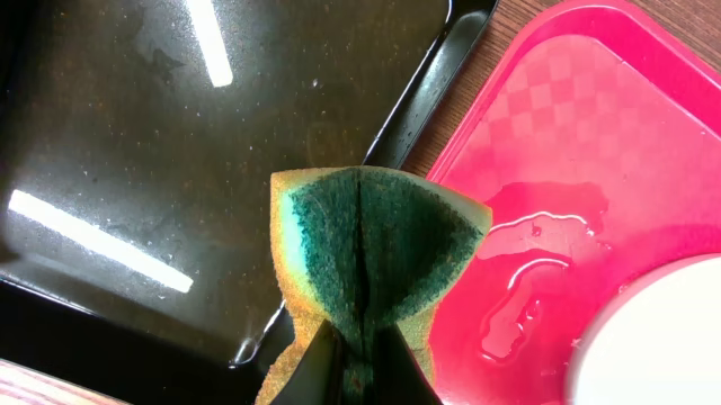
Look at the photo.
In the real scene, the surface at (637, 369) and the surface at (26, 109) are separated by 39.4 cm, point to point.
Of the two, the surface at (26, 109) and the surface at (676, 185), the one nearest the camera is the surface at (26, 109).
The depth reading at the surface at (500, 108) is 19.9 cm.
